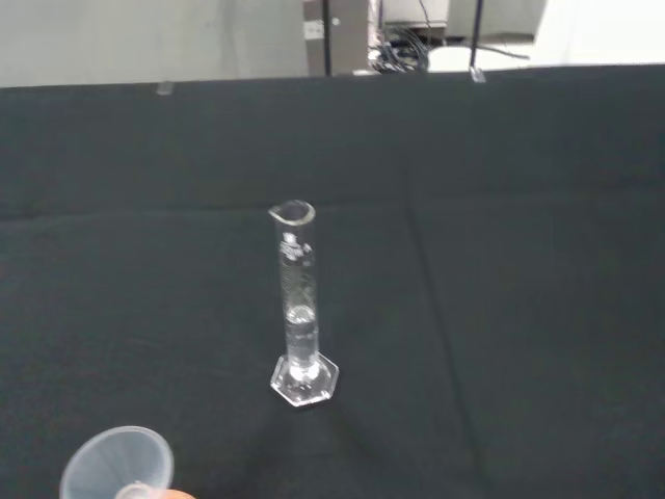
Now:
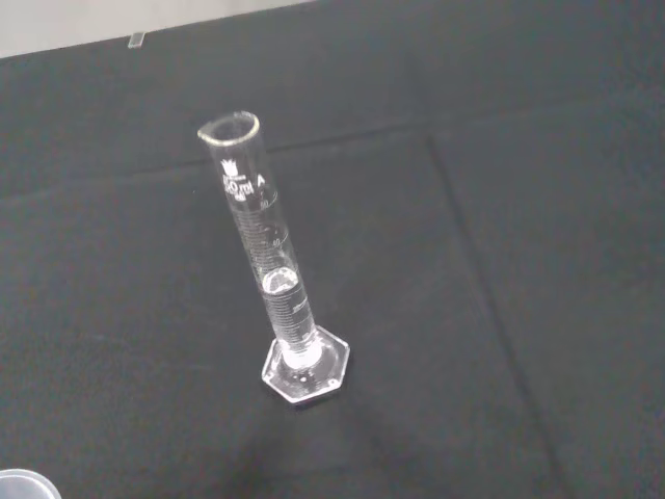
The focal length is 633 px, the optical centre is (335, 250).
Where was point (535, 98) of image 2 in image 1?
[493, 189]
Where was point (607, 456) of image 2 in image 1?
[516, 464]
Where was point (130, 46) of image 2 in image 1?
[159, 92]
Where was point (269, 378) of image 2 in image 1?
[277, 386]
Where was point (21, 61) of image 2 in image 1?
[61, 91]
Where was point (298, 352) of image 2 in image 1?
[303, 368]
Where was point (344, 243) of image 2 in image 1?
[337, 288]
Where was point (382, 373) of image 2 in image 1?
[362, 391]
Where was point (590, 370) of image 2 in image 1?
[511, 403]
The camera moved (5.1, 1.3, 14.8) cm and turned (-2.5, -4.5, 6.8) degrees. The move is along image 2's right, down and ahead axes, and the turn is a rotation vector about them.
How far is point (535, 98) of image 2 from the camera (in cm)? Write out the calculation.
In image 1: (493, 189)
Lens distortion: small
With the camera's turn undone = (493, 189) rotated by (2.5, 4.5, -6.8) degrees = (538, 137)
Disparity in y = 137 − 98 = 39 px
Pixels from centre = 137 − 250 = -113 px
Depth = (focal length × move down − pixels from centre × move ahead) / disparity = (633 × 1.3 − (-113) × 14.8) / 39 = (822.9 − (-1672.4)) / 39 = 2495.3 / 39 = 64.0 cm
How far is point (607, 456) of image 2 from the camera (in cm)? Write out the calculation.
In image 1: (516, 464)
Lens distortion: small
With the camera's turn undone = (516, 464) rotated by (2.5, 4.5, -6.8) degrees = (591, 413)
Disparity in y = 413 − 456 = -43 px
Pixels from centre = 413 − 250 = 163 px
Depth = (focal length × move down − pixels from centre × move ahead) / disparity = (633 × 1.3 − 163 × 14.8) / (-43) = (822.9 − 2412.4) / (-43) = -1589.5 / (-43) = 37.0 cm
